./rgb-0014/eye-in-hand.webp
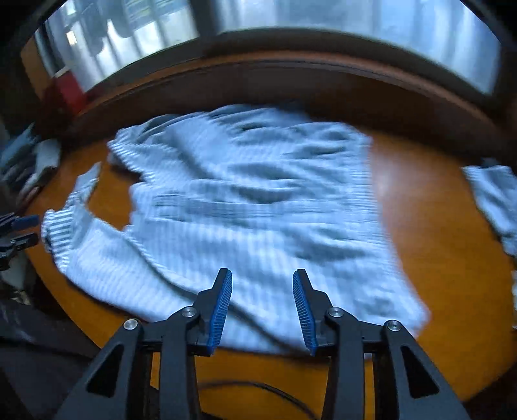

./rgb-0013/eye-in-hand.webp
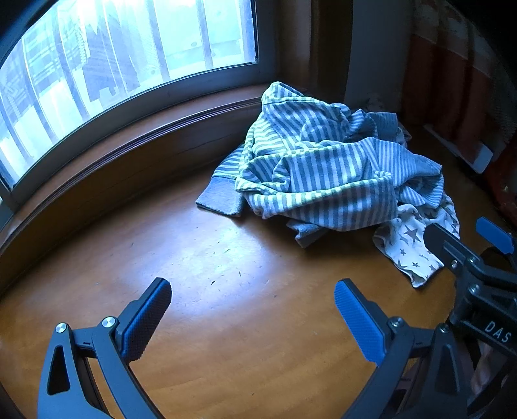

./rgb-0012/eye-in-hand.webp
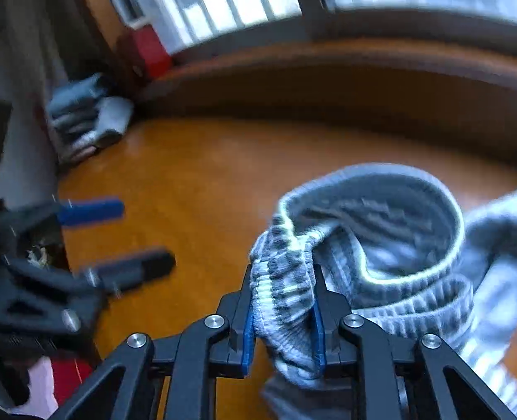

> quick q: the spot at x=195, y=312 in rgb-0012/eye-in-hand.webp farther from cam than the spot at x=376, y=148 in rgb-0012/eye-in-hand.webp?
no
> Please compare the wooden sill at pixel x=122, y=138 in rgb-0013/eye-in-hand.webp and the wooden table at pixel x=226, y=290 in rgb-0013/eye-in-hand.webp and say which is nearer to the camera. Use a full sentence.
The wooden sill at pixel x=122, y=138 in rgb-0013/eye-in-hand.webp and the wooden table at pixel x=226, y=290 in rgb-0013/eye-in-hand.webp differ in depth, and the closer of them is the wooden table.
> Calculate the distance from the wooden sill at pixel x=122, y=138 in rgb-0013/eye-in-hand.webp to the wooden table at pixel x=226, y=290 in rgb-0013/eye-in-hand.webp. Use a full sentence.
As the crow flies, the wooden sill at pixel x=122, y=138 in rgb-0013/eye-in-hand.webp to the wooden table at pixel x=226, y=290 in rgb-0013/eye-in-hand.webp is 11.7 in.
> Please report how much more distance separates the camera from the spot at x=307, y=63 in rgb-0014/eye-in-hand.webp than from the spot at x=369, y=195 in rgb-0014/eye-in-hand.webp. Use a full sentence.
Along the optical axis, the spot at x=307, y=63 in rgb-0014/eye-in-hand.webp is offset behind the spot at x=369, y=195 in rgb-0014/eye-in-hand.webp by 1.2 in.
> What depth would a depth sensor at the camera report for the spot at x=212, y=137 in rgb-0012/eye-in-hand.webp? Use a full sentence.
Measured from the camera, the spot at x=212, y=137 in rgb-0012/eye-in-hand.webp is 16.0 in away.
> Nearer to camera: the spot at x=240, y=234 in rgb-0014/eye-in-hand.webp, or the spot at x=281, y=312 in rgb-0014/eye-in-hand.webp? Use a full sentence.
Looking at the spot at x=240, y=234 in rgb-0014/eye-in-hand.webp and the spot at x=281, y=312 in rgb-0014/eye-in-hand.webp, the camera sits closer to the spot at x=281, y=312 in rgb-0014/eye-in-hand.webp.
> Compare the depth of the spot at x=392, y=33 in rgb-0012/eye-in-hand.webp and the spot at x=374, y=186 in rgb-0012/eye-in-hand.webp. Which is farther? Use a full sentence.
Of the spot at x=392, y=33 in rgb-0012/eye-in-hand.webp and the spot at x=374, y=186 in rgb-0012/eye-in-hand.webp, the one farther from the camera is the spot at x=392, y=33 in rgb-0012/eye-in-hand.webp.
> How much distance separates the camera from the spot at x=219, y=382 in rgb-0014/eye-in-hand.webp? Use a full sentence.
The spot at x=219, y=382 in rgb-0014/eye-in-hand.webp sits 4.9 in from the camera.
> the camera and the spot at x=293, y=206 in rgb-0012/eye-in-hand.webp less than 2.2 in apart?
no
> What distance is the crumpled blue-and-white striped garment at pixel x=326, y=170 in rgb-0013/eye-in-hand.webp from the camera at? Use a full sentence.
The camera sees the crumpled blue-and-white striped garment at pixel x=326, y=170 in rgb-0013/eye-in-hand.webp at a depth of 6.9 in.
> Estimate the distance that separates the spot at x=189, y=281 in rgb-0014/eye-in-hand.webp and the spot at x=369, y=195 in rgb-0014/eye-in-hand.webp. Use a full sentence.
Between the spot at x=189, y=281 in rgb-0014/eye-in-hand.webp and the spot at x=369, y=195 in rgb-0014/eye-in-hand.webp, the distance is 8.0 in.
